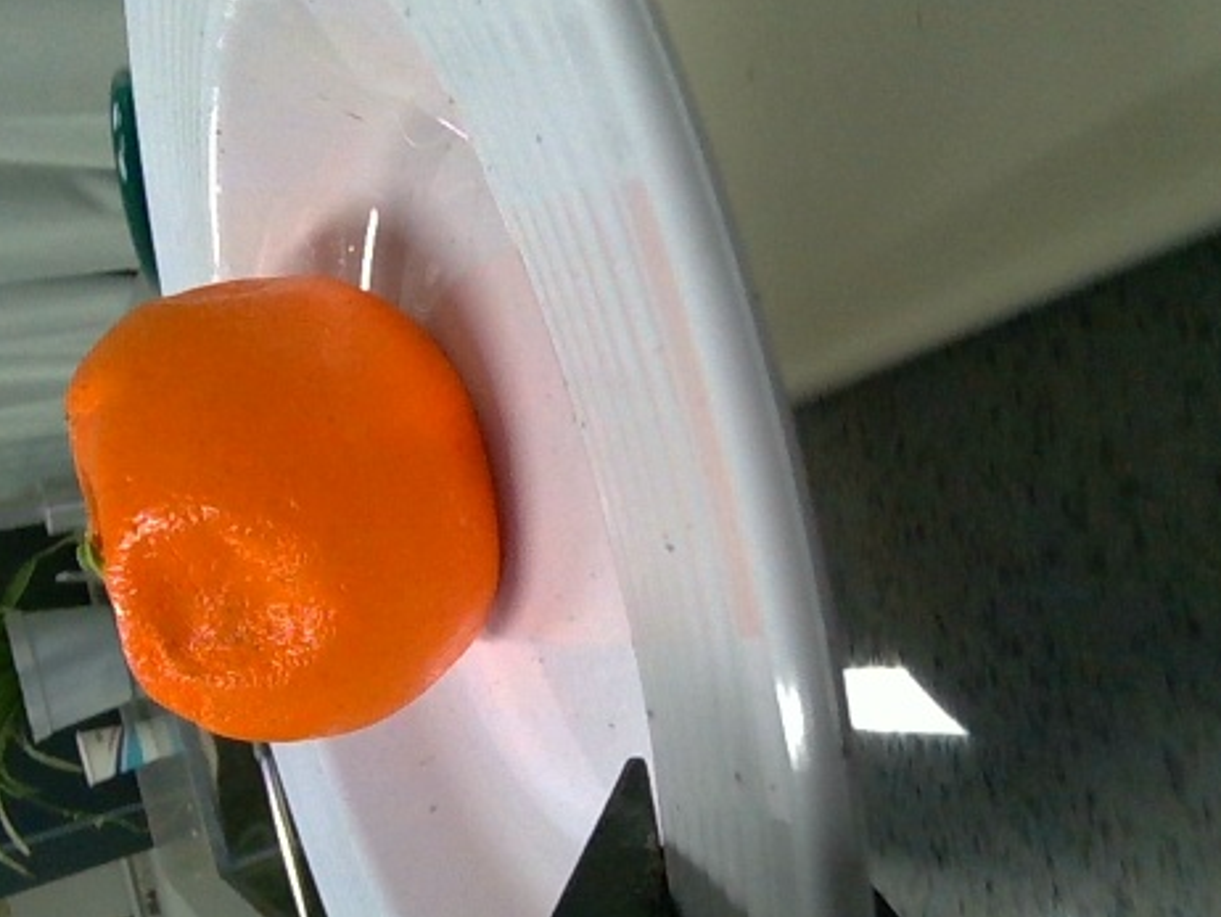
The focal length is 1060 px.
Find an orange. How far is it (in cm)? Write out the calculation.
Position in the image: (276, 434)
Edge pixels: (244, 281), (337, 732)
Span in the image = sqrt((337 - 244)**2 + (732 - 281)**2) = 460 px
Physical span ~ 6.6 cm
Distance from the camera = focal length * physical span / span in the image = 1060 * 6.6 / 460 = 15.2 cm
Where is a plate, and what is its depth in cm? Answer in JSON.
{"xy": [498, 75], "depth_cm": 7.0}
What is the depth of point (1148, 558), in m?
0.149
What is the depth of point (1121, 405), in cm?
14.6
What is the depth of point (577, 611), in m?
0.153
